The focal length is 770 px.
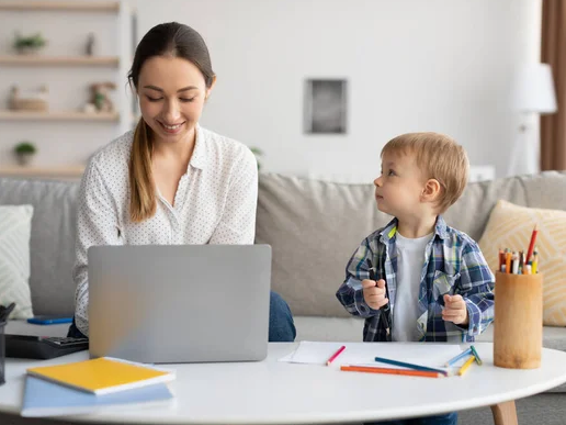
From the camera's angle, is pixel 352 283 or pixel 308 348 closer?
pixel 308 348

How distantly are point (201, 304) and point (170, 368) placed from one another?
4.1 inches

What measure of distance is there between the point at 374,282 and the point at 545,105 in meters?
3.60

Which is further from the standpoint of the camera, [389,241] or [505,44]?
[505,44]

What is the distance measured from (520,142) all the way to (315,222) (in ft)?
10.4

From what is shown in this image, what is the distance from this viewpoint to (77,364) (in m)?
1.13

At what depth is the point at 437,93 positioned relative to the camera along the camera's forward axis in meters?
5.24

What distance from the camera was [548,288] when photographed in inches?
87.8

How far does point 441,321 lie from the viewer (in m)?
1.52

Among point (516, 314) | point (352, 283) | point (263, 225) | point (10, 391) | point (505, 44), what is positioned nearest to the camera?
point (10, 391)

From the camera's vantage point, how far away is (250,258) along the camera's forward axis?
3.84 feet

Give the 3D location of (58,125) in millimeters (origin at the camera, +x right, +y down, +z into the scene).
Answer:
(-1560, -603, 5356)

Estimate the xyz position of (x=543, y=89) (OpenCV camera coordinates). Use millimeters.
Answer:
(1551, -731, 4622)

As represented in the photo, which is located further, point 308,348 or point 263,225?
point 263,225

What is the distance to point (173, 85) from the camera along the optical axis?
1.57 m

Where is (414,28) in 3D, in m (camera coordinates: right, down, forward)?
(0.89, -1.25, 5.24)

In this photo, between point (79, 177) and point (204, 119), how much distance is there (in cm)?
95

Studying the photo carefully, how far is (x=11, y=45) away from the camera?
5.34 metres

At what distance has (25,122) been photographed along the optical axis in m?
5.34

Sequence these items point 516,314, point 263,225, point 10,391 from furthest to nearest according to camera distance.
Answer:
point 263,225 → point 516,314 → point 10,391

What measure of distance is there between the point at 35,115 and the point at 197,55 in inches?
150

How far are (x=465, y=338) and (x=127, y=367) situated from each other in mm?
732

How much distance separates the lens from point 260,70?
5280mm
